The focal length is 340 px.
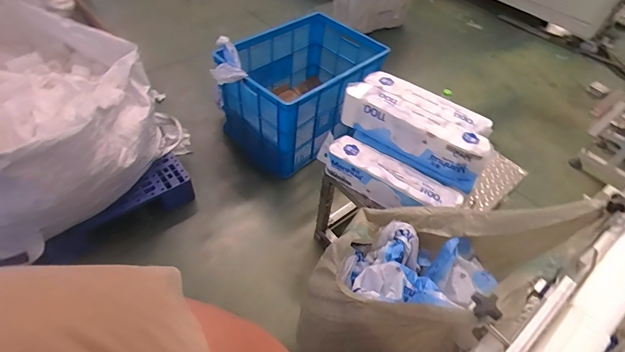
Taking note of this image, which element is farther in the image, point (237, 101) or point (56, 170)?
point (237, 101)

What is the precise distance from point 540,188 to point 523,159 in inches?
8.47

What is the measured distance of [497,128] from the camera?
7.788ft

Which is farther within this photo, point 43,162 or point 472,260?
point 43,162

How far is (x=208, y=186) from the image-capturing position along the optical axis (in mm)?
1748

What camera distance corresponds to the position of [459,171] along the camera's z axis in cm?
109.8

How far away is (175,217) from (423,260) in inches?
44.22

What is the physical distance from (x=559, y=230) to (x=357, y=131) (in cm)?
66.3

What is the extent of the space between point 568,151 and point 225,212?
214.5cm

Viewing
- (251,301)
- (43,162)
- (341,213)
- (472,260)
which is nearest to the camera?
(472,260)

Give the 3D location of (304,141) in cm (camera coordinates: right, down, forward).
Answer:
(-4.0, -18.1, 178.7)

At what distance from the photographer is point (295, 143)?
1.745 metres

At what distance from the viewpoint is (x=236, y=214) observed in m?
1.629

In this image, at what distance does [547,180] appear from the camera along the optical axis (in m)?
2.053

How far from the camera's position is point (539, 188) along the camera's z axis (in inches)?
81.47

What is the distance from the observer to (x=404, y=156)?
1.191 meters

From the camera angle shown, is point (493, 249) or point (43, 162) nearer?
point (493, 249)

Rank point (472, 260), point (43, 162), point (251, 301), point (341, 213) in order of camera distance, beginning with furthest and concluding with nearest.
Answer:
point (341, 213) → point (251, 301) → point (43, 162) → point (472, 260)

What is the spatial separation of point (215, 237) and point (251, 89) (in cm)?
70.9

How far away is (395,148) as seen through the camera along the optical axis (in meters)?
1.192

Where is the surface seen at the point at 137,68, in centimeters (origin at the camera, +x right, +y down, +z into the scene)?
(-76.1, -46.7, 150.2)

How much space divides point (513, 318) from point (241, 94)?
1503 mm

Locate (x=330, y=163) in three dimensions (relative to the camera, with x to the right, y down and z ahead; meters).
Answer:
(0.065, -0.044, 1.235)
